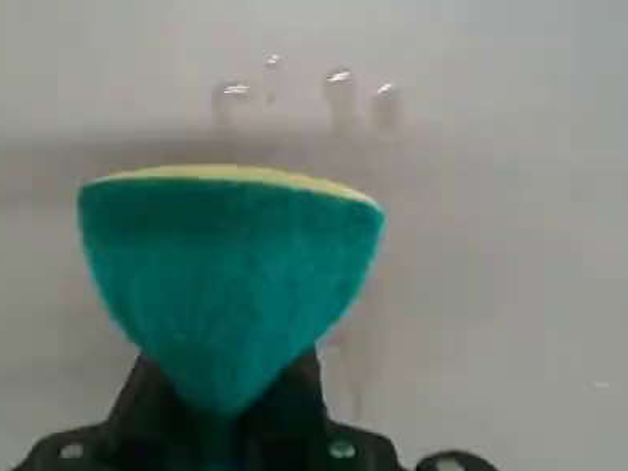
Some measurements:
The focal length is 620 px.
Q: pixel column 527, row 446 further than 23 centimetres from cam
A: Yes
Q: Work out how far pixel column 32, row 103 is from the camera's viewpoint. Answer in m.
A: Close to 0.243 metres.
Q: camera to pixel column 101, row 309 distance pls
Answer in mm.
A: It's about 274 millimetres away.
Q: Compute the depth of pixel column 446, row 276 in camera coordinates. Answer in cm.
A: I'd say 28.2 centimetres.
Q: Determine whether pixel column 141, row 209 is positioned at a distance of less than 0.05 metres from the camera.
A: No
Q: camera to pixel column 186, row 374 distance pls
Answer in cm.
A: Around 12.3 centimetres.
